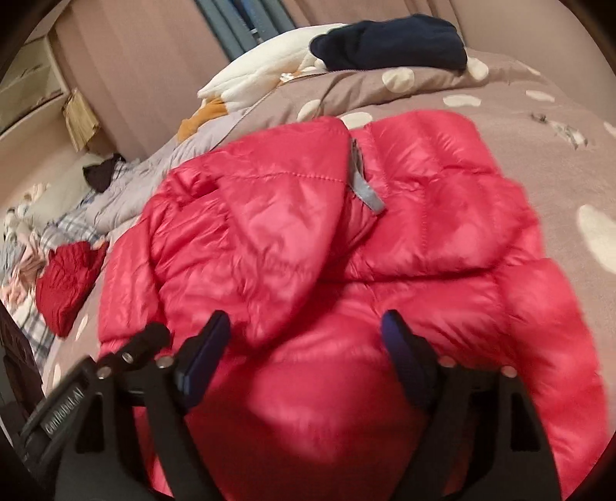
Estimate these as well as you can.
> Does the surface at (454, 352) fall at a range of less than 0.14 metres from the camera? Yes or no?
yes
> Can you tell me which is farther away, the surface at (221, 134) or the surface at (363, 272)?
the surface at (221, 134)
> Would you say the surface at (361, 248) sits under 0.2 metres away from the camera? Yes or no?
yes
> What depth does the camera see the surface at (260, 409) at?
about 0.082 metres
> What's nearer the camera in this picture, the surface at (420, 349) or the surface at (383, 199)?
the surface at (420, 349)
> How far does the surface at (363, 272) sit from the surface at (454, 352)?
about 0.060 metres
